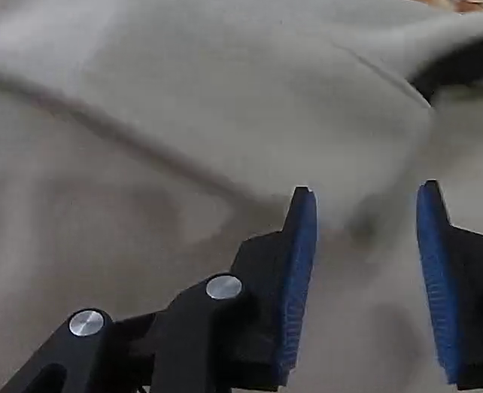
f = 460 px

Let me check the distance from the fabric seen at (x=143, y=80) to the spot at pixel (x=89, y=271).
Approx. 7.0 cm
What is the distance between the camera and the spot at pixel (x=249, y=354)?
Approx. 7.1 cm
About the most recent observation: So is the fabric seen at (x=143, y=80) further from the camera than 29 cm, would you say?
No
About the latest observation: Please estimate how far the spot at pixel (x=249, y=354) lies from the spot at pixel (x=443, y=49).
Approx. 11.5 cm
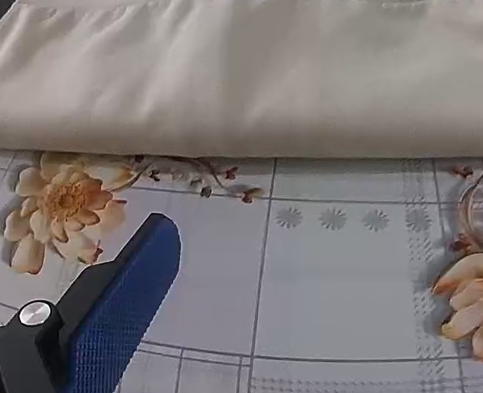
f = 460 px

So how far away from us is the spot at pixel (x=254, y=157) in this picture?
Approx. 28.6 cm
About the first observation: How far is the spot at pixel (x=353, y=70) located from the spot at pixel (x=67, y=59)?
Approx. 10.0 cm
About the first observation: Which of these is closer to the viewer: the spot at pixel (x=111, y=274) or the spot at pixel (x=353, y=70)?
The spot at pixel (x=353, y=70)
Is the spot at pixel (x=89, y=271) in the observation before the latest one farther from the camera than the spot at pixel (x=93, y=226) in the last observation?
No
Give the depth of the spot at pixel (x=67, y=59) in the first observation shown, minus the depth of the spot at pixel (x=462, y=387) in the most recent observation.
-3.9 cm
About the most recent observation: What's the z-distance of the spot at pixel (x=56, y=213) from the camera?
Approx. 29.1 cm
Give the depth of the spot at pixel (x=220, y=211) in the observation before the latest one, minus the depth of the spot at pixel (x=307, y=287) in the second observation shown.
-8.5 cm
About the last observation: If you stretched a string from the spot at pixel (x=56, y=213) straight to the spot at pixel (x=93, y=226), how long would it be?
Approx. 3.1 cm
